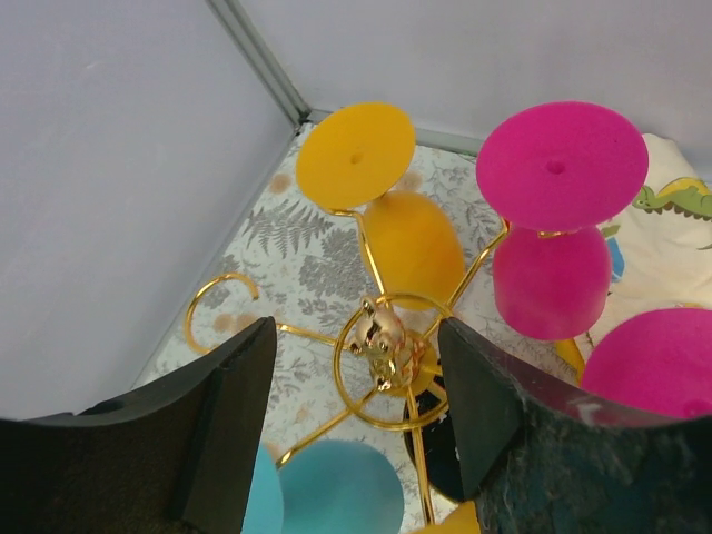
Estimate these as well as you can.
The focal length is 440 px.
> Relative to the fingertips, is the dinosaur-print cloth @ 659,239 or the blue bowl @ 342,488 nearer?
the blue bowl
